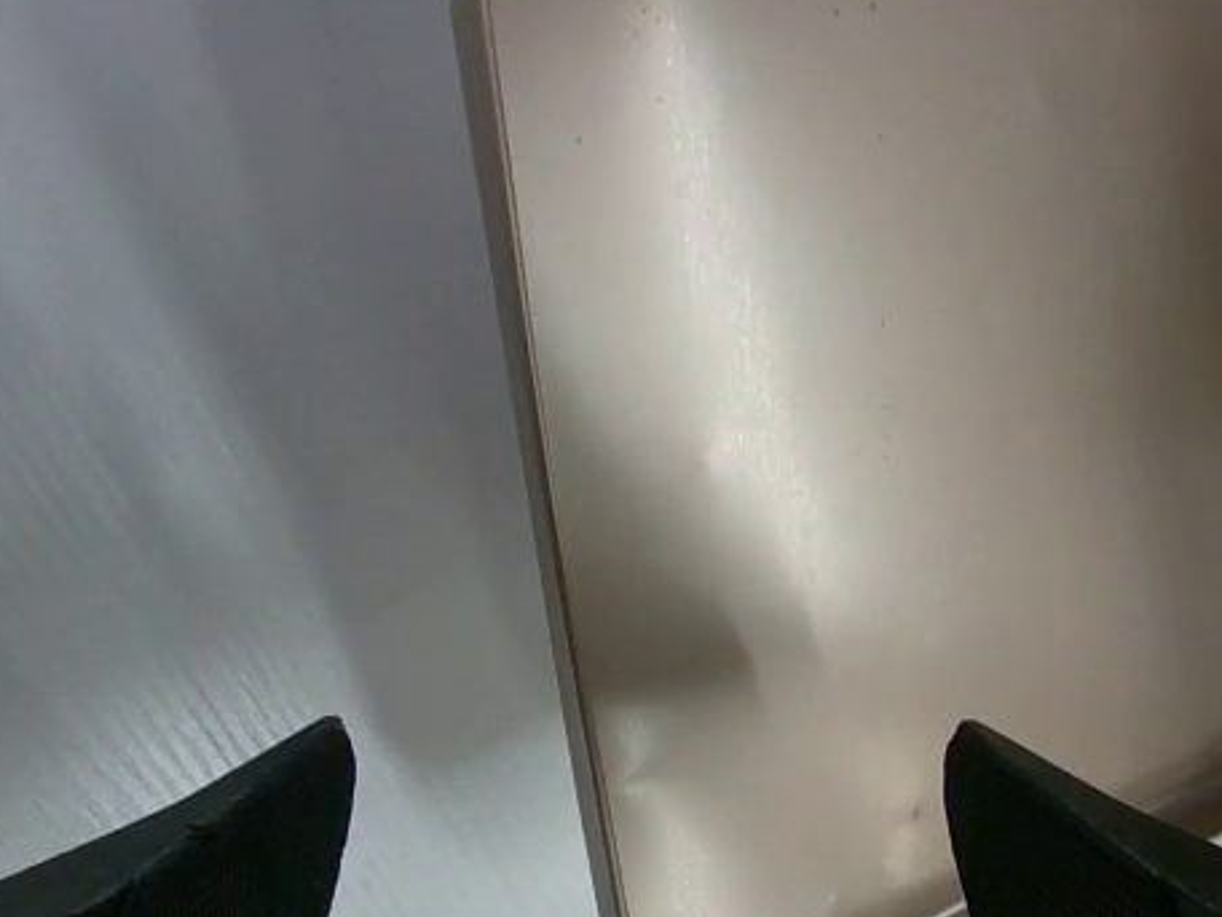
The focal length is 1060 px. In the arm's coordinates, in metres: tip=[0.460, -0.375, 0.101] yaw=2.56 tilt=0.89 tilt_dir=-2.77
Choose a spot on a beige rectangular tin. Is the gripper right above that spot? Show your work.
Beige rectangular tin: at (939, 290)
Where the gripper would land: (593, 717)
Error right in the picture ≈ 0.058 m
Error up in the picture ≈ 0.065 m
Picture right, in the arm's axes = (cos(yaw), sin(yaw)) = (cos(2.56), sin(2.56)) = (-0.836, 0.549)
Picture up, in the arm's axes = (-sin(yaw), cos(yaw)) = (-0.549, -0.836)
Move = error right * picture right + error up * picture up = 0.058 * (-0.836, 0.549) + 0.065 * (-0.549, -0.836) = (-0.084, -0.022) m
Target = tip + move = (0.460, -0.375) + (-0.084, -0.022) = (0.376, -0.397) m
Distance to move = sqrt((-0.084)^2 + (-0.022)^2) = 0.087 m
Lined up (within 0.02 m)? 0.087 >= 0.02, so no
